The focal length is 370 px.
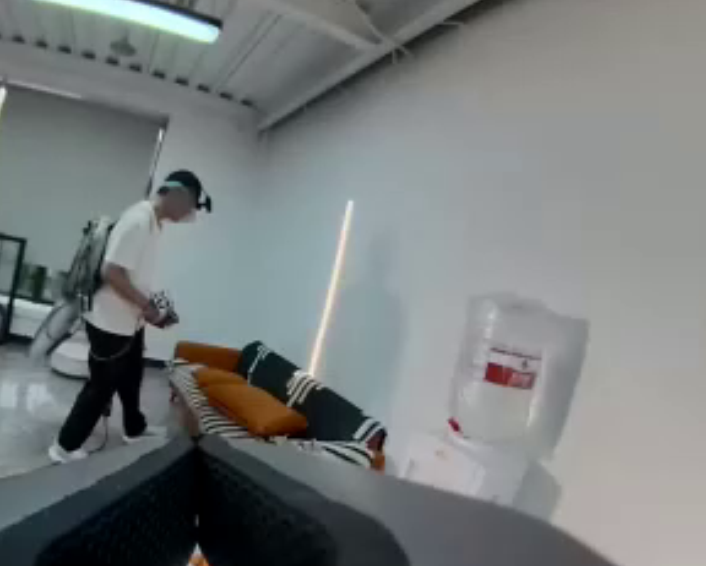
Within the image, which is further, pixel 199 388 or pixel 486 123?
pixel 199 388

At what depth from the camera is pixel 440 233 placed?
1751 mm

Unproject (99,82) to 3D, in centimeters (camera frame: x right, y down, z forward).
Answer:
(-211.7, -183.9, 244.3)

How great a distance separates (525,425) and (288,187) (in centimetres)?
244.0

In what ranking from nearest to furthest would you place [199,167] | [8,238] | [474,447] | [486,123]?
[474,447] < [486,123] < [8,238] < [199,167]

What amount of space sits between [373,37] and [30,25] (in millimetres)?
2664

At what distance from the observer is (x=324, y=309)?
2.320 m

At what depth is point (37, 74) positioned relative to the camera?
2.083 m

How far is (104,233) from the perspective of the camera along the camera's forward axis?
52.95 inches

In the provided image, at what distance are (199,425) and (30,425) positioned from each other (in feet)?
3.298

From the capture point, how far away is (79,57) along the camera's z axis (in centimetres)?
228.7

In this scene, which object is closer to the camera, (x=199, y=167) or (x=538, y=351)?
(x=538, y=351)

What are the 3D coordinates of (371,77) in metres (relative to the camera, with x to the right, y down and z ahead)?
(0.194, -1.335, 2.326)

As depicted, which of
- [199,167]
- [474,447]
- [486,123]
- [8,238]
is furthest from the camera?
[199,167]

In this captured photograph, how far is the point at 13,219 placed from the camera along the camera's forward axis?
2264mm

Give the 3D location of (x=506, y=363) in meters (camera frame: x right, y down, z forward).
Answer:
(0.453, 0.232, 1.133)

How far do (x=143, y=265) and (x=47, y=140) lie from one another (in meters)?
2.362

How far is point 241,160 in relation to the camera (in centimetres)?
338.0

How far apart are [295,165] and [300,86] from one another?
25.41 inches

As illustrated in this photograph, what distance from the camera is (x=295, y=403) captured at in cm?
214.0

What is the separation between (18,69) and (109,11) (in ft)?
5.711

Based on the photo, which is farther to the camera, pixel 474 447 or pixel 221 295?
pixel 221 295

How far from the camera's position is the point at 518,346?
1.140 metres
